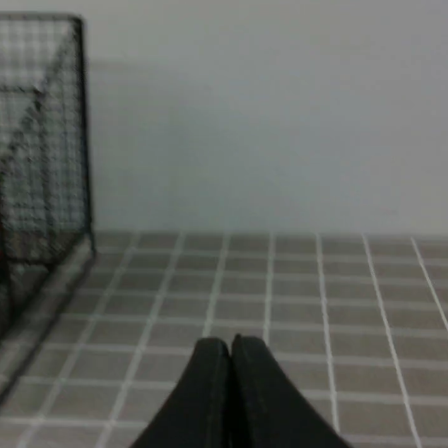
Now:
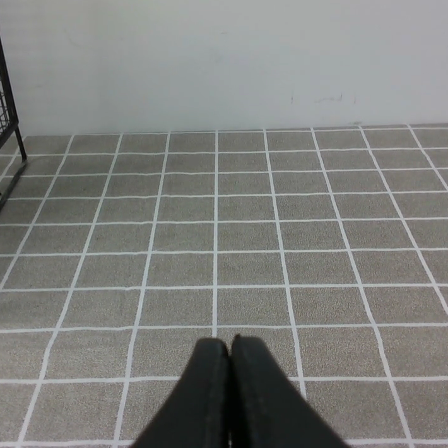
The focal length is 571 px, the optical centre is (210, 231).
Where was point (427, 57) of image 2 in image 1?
out of view
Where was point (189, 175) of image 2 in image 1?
[244, 276]
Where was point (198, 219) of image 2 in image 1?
[250, 322]
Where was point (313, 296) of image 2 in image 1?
[358, 408]
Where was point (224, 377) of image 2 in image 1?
on the gripper
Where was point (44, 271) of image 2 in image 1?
[103, 364]
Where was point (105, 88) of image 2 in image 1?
[169, 191]
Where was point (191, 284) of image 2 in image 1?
hidden
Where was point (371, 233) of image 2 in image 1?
[419, 346]
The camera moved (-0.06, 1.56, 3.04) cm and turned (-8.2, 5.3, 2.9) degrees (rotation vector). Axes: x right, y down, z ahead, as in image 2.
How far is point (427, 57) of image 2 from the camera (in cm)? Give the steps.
Match in image 1: out of view, so can't triangulate
Depth by eye ~ 55.2 cm
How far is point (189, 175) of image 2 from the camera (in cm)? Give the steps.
Match in image 1: (244, 276)
Lens distortion: small
With the camera's turn undone = (244, 276) rotated by (8.2, -5.3, -2.9) degrees = (191, 194)
Parallax in y = 194 - 175 = 19 px
Pixels from centre = 194 - 231 = -37 px
Depth = (focal length * move down - pixels from centre * move ahead) / parallax = (571 * 1.56 - (-37) * 3.04) / 19 = (890.76 - (-112.48)) / 19 = 1003.24 / 19 = 52.8 cm
